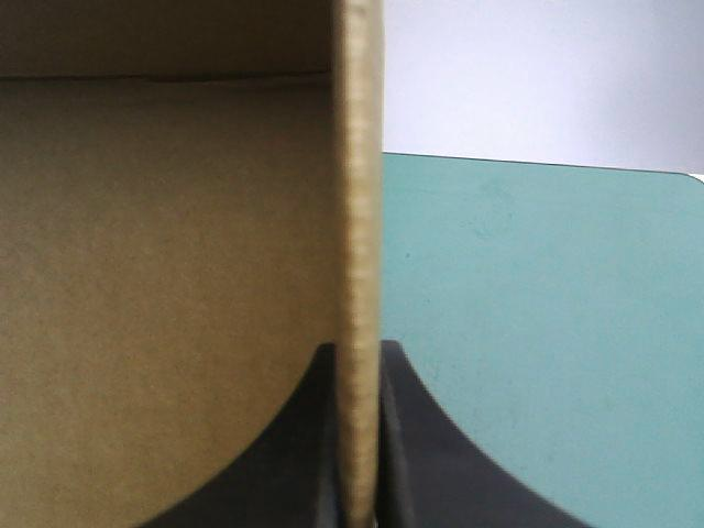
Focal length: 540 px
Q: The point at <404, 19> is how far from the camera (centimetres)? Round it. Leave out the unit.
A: 83
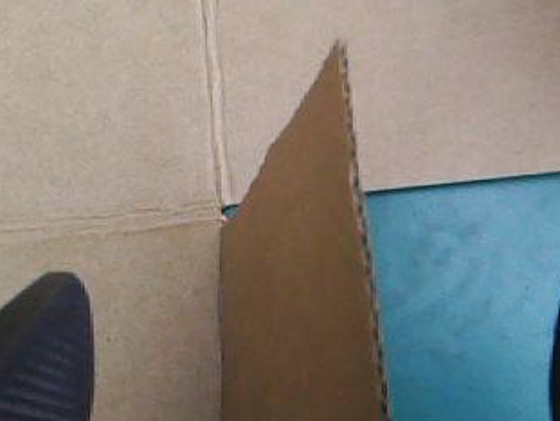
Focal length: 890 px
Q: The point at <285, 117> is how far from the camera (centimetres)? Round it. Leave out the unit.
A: 22
